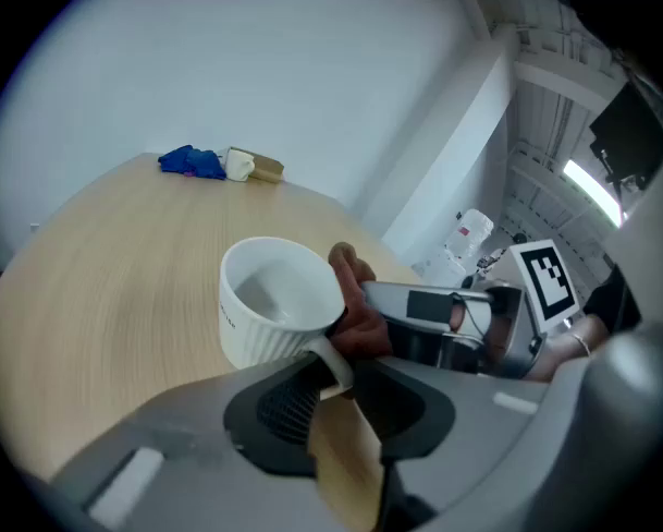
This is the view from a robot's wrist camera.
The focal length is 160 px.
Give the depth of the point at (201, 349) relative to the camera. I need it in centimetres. It's 12.0 cm away.
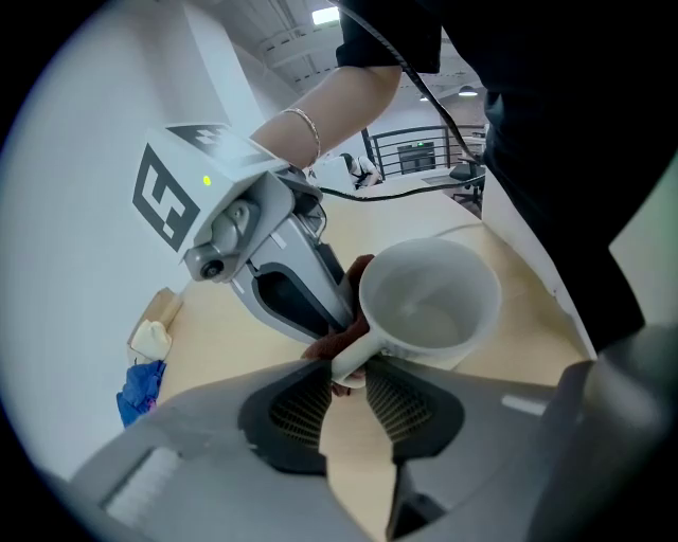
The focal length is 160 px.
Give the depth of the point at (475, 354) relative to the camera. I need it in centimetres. It's 12.2 cm away.
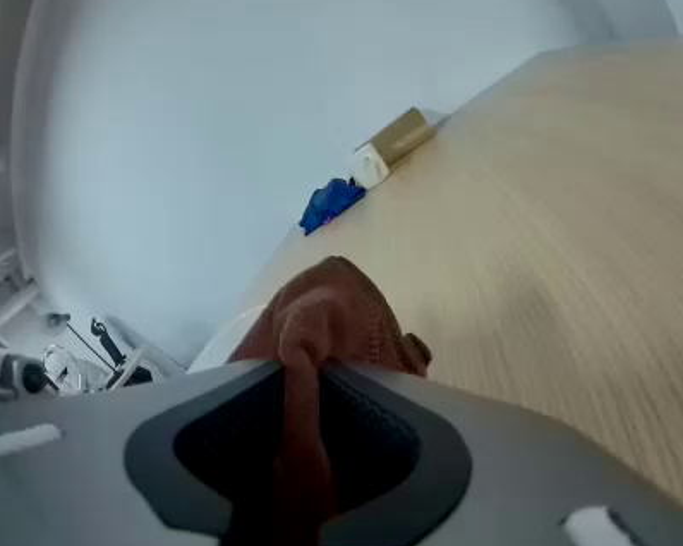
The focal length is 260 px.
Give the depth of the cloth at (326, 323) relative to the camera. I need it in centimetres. It's 11.0 cm away.
